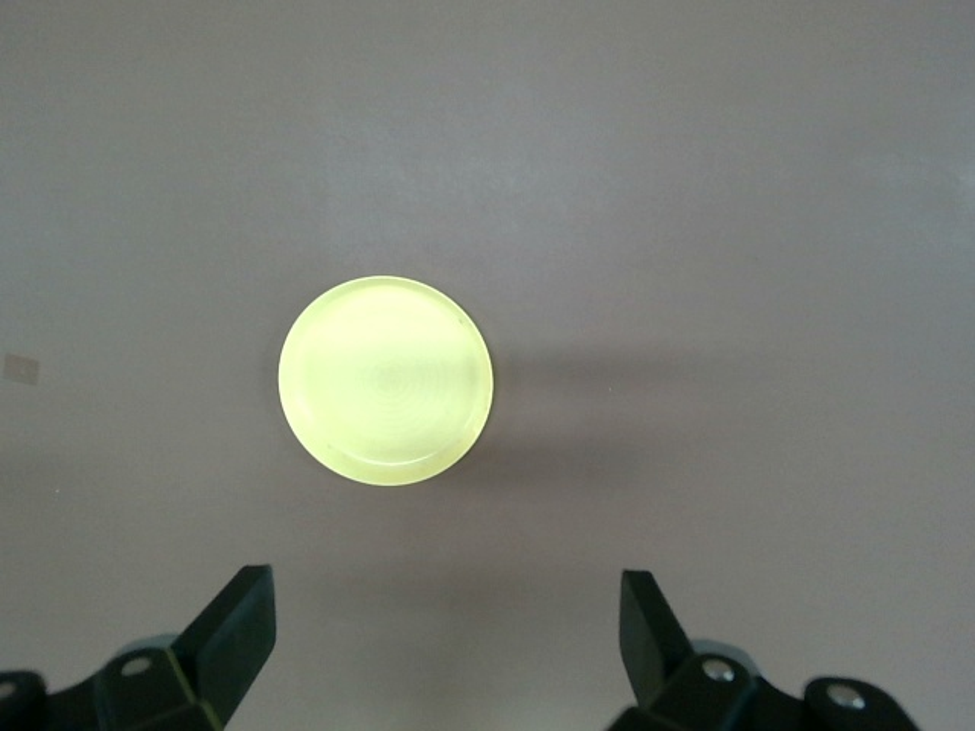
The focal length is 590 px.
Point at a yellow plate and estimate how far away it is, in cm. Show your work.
Pixel: (384, 372)
Endpoints: (279, 380), (492, 380)
Apparent size = 492 - 279 = 213 px
Physical size ≈ 18.9 cm
Distance = focal length × physical size / apparent size = 590 × 18.9 / 213 = 52.4 cm
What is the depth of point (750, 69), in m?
0.488
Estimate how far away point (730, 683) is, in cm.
10.0
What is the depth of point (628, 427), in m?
0.539
